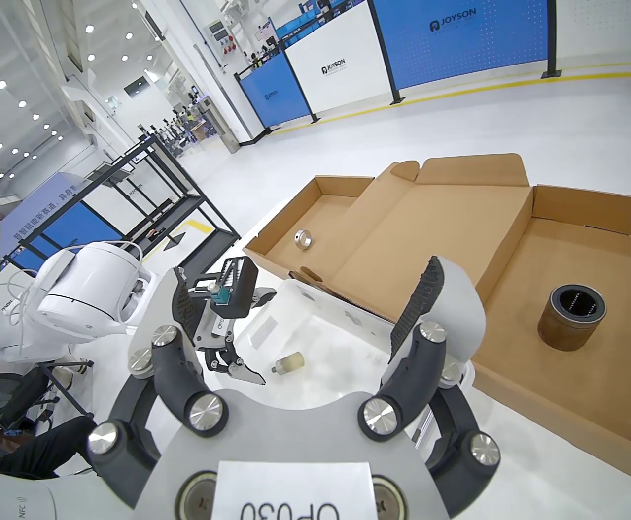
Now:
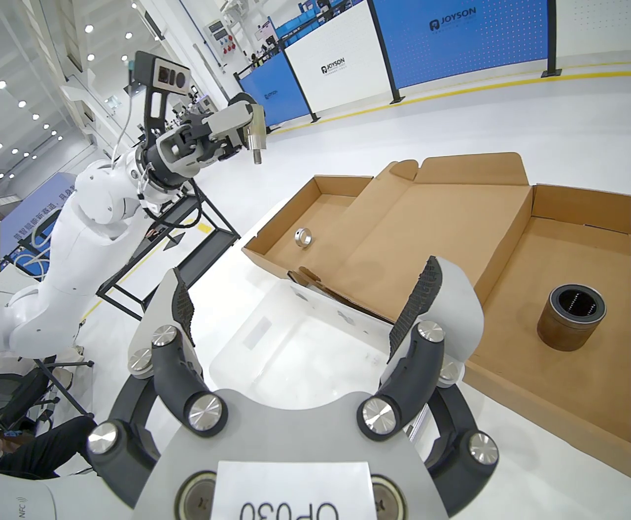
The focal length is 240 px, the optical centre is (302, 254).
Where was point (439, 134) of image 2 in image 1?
[439, 134]
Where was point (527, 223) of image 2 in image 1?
[528, 224]
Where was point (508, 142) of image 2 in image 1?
[509, 143]
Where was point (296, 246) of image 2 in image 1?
[296, 247]
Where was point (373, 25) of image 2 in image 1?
[373, 26]
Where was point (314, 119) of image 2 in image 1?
[315, 119]
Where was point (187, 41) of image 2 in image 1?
[188, 42]
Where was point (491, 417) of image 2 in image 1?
[493, 417]
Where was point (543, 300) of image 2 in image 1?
[544, 300]
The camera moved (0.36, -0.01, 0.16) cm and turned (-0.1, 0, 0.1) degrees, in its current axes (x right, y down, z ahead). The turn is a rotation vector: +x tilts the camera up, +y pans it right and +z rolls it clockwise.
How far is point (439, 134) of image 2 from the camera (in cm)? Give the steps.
Same point in image 1: (439, 134)
Lens distortion: too large to triangulate
Depth ≈ 189.0 cm
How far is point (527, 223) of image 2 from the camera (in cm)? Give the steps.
Same point in image 1: (528, 224)
Lens distortion: too large to triangulate
Depth ≈ 36.9 cm
